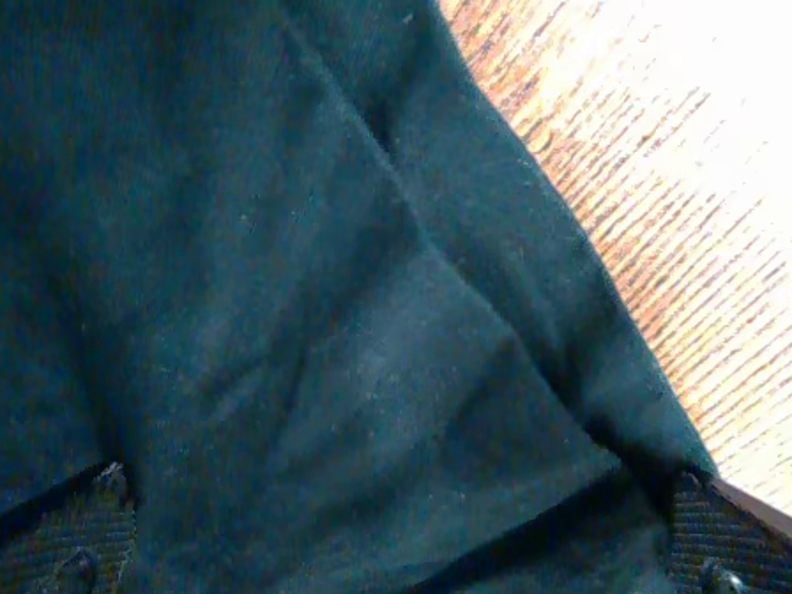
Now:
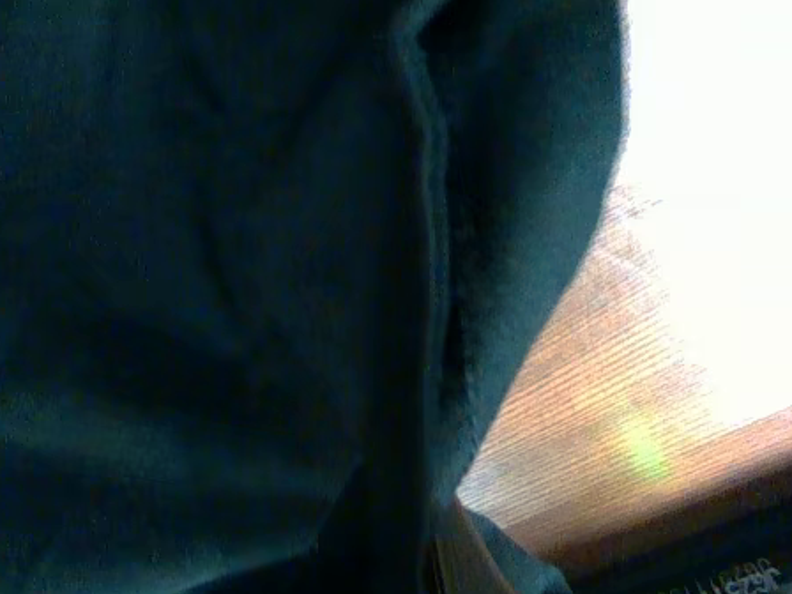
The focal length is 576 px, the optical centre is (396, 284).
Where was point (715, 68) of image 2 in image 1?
out of view
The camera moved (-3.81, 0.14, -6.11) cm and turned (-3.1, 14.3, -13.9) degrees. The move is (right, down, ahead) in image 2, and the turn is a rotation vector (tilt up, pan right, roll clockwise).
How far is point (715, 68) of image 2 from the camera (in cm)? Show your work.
Same point in image 1: out of view, so can't triangulate
Depth by eye ~ 11.3 cm
